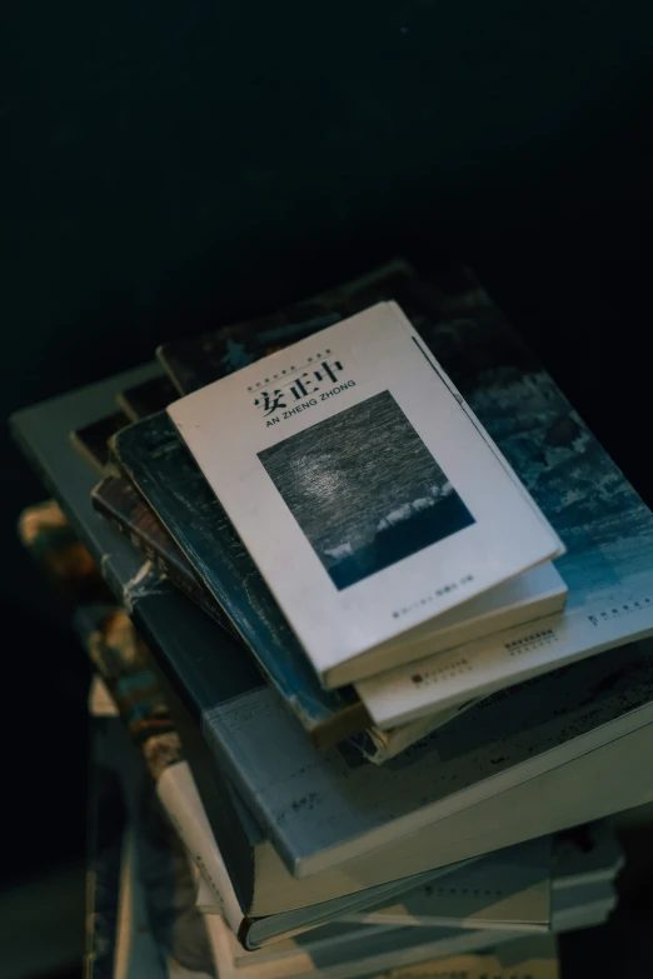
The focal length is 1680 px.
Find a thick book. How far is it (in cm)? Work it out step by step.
Position in the image: (363, 494)
Edge pixels: (265, 359), (472, 637)
Size in pixels = sqrt((472 - 265)**2 + (637 - 359)**2) = 347 px
True size ~ 18.0 cm
Depth = focal length * true size / size in pixels = 1680 * 18.0 / 347 = 87.1 cm
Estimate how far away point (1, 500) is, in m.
1.244
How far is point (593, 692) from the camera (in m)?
0.908
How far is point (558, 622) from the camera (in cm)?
85.4
